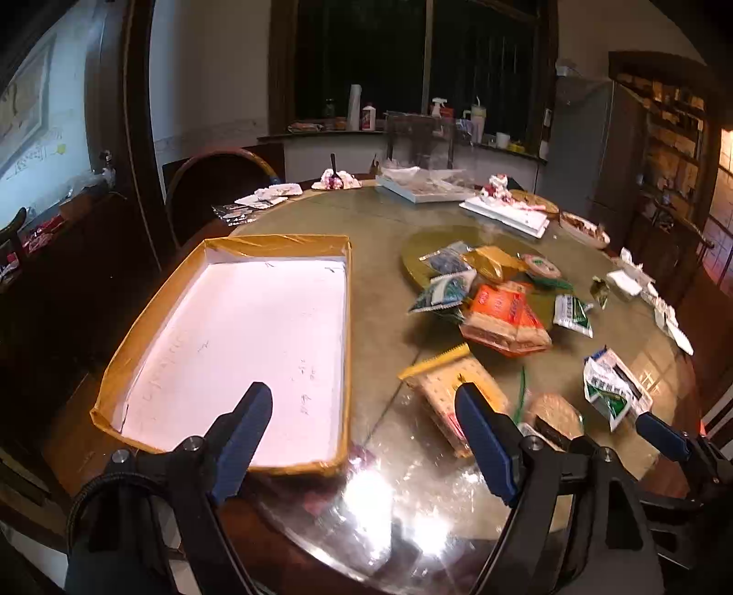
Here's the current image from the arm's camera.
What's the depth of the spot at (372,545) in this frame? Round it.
Depth: 16 centimetres.
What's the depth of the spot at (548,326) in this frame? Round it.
Depth: 33 centimetres.
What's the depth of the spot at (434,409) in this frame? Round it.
Depth: 20 centimetres.
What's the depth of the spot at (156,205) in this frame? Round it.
Depth: 122 centimetres.
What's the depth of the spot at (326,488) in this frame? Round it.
Depth: 19 centimetres.
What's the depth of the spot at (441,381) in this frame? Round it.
Depth: 22 centimetres.
